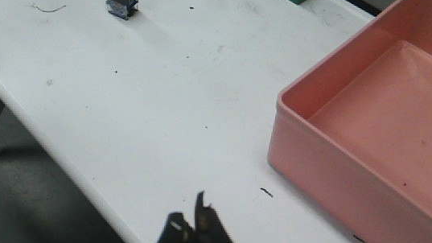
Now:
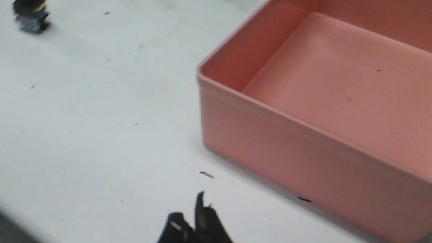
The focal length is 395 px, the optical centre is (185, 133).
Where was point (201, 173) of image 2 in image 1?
[261, 189]
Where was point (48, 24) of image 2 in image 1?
[135, 11]
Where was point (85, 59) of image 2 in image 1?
[165, 53]
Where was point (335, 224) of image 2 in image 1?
out of view
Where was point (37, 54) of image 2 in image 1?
[122, 40]
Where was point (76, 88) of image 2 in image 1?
[154, 81]
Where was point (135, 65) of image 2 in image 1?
[212, 67]
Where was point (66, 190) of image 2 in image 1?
[133, 181]
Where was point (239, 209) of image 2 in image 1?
[292, 233]
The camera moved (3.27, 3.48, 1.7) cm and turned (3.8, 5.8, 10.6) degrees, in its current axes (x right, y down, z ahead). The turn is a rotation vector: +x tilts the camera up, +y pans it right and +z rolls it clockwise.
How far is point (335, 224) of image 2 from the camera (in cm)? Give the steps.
In image 1: out of view, so can't triangulate
Depth by eye ≈ 36.6 cm
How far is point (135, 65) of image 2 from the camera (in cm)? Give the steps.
In image 1: (212, 67)
Lens distortion: small
Without the rotation = (212, 67) rotated by (-3.8, -5.8, -10.6) degrees = (162, 93)
Parallax in y = 93 - 65 = 28 px
Pixels from centre = 93 - 133 = -40 px
Depth = (focal length × move down - pixels from centre × move ahead) / parallax = (395 × 3.48 - (-40) × 1.7) / 28 = (1374.6 - (-68)) / 28 = 1442.6 / 28 = 51.5 cm
